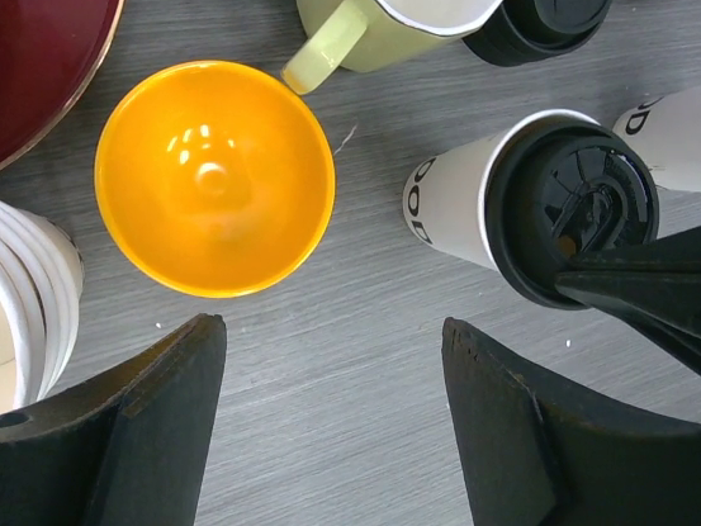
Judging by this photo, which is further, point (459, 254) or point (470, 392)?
point (459, 254)

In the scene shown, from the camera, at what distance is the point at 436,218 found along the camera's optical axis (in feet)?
0.91

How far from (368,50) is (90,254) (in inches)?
7.24

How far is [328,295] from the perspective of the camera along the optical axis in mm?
323

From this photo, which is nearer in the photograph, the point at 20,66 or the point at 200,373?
the point at 200,373

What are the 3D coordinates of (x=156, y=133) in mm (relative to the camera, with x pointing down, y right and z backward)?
(-63, -95, -241)

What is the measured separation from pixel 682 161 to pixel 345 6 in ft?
0.84

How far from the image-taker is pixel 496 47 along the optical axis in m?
0.32

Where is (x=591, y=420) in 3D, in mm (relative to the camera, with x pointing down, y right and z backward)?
(23, 35, -73)

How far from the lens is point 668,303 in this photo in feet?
0.51

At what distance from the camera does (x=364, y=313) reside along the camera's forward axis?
0.33 m

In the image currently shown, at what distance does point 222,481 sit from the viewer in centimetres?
31.3

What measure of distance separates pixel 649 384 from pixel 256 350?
34.7 centimetres

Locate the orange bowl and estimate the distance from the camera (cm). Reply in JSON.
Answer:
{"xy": [217, 174], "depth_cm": 26.6}

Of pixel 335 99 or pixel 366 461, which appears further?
pixel 366 461

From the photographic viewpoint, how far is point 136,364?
102 mm

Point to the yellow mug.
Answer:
(407, 9)

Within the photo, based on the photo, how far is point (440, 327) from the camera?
355mm

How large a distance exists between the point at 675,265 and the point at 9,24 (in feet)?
1.01
